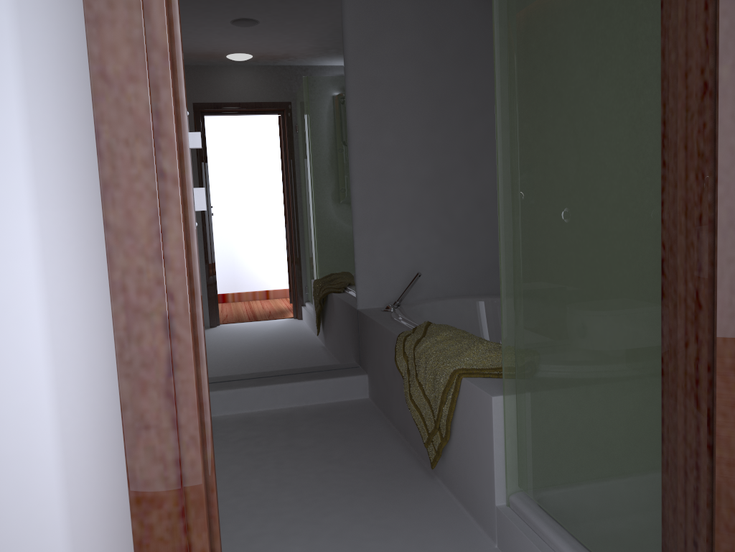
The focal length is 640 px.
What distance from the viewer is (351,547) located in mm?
1902

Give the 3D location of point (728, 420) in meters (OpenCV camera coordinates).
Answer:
(0.48, 0.19, 0.85)

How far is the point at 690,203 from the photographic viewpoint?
0.91 meters

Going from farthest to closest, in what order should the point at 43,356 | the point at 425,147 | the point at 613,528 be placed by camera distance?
the point at 425,147 → the point at 613,528 → the point at 43,356

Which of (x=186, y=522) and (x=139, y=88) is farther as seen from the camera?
(x=186, y=522)

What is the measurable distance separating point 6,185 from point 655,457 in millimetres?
1178

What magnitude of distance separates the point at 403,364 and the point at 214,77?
178 cm

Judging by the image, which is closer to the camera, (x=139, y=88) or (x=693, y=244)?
(x=139, y=88)

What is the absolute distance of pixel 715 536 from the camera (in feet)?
2.90

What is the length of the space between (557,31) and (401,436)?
6.11 ft

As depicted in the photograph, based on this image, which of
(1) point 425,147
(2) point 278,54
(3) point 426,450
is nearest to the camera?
(3) point 426,450

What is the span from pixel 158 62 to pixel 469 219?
3.08m

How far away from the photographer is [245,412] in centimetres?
325

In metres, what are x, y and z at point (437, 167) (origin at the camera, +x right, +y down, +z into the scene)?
(0.39, -0.61, 3.56)

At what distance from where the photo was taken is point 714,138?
870mm

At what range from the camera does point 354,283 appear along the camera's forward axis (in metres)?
3.49

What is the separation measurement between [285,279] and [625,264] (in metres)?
2.33

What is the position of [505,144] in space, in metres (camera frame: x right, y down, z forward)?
(0.38, -0.36, 1.73)

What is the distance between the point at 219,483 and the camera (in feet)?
7.90

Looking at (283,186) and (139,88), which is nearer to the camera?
(139,88)

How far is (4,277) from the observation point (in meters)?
0.70

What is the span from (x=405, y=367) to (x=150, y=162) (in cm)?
194

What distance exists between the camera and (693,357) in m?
0.93
